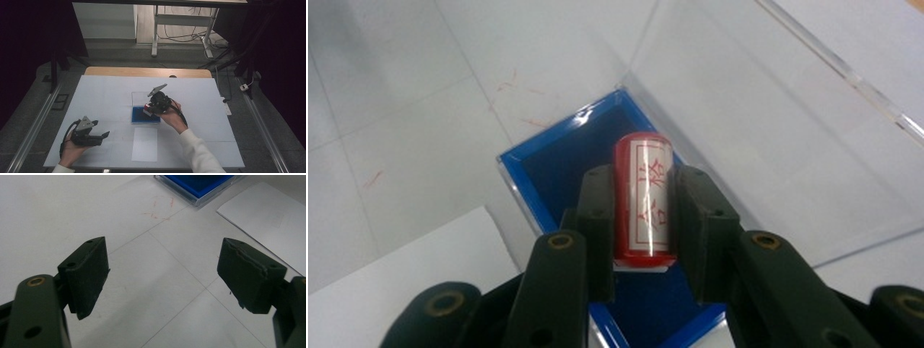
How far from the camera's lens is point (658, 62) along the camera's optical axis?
215mm

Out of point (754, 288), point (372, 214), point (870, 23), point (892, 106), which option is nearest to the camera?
point (754, 288)

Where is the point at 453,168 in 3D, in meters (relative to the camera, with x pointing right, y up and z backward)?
(-0.097, 0.003, -0.190)

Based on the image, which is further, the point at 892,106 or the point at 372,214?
the point at 892,106

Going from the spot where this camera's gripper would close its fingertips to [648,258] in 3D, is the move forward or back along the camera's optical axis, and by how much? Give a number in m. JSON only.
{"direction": "back", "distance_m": 0.026}

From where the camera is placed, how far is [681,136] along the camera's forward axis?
7.70 inches

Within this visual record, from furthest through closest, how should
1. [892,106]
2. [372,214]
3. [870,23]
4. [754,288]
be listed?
[870,23] → [892,106] → [372,214] → [754,288]

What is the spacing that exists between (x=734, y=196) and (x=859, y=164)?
8.0 cm

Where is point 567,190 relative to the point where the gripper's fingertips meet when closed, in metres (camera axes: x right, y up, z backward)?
(-0.034, -0.003, -0.056)

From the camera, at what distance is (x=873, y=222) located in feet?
0.57

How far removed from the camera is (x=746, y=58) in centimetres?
21.5

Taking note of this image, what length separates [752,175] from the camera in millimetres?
186

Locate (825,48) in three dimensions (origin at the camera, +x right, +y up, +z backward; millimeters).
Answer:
(148, 88, -220)

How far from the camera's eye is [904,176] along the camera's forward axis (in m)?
0.18

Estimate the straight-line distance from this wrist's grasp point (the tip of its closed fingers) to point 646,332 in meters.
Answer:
0.07

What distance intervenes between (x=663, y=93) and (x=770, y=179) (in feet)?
0.28

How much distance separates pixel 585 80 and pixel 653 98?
0.156ft

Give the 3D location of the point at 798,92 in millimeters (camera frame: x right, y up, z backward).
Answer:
(120, 53, -206)

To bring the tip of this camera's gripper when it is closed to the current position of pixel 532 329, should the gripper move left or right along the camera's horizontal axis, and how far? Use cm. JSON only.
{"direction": "left", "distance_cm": 2.1}

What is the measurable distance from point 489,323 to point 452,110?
0.18 m

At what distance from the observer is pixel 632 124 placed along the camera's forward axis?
0.597 ft

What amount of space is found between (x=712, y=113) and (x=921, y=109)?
0.436 ft

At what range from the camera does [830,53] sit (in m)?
0.22

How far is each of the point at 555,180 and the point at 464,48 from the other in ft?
0.42

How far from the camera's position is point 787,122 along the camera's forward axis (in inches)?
7.79

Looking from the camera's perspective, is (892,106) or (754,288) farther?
(892,106)

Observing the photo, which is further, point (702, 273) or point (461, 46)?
point (461, 46)
